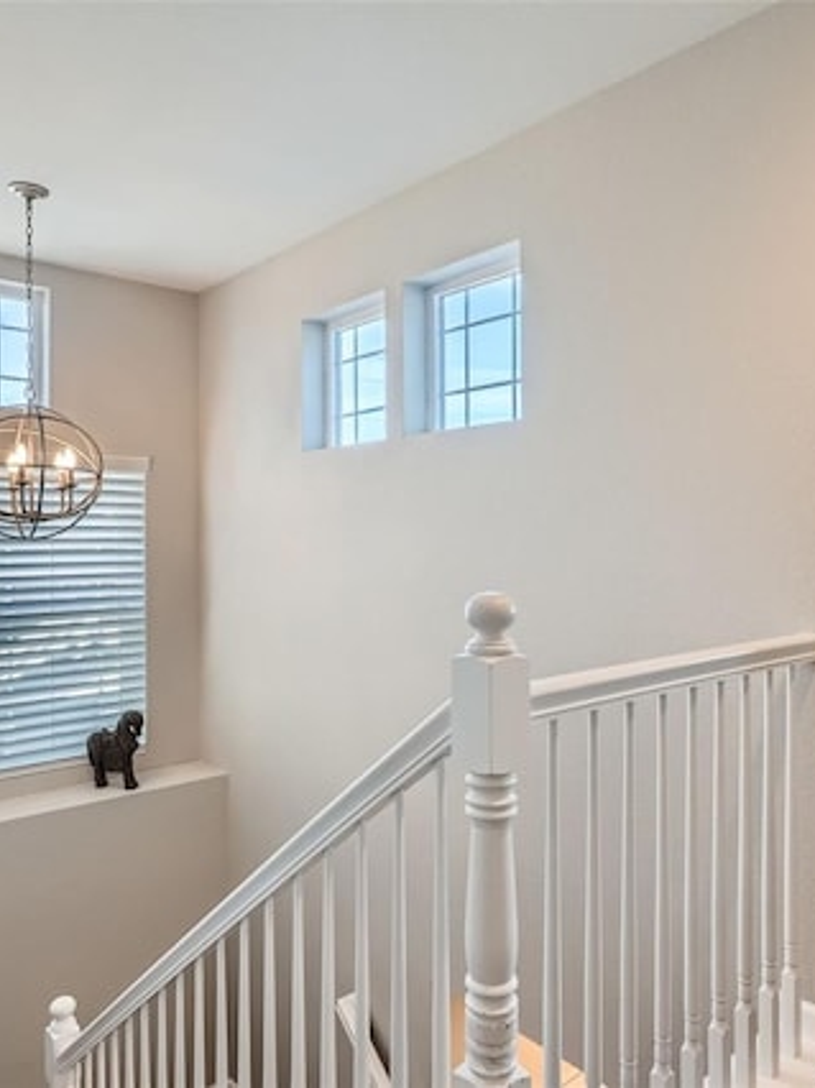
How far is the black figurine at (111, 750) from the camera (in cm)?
405.5
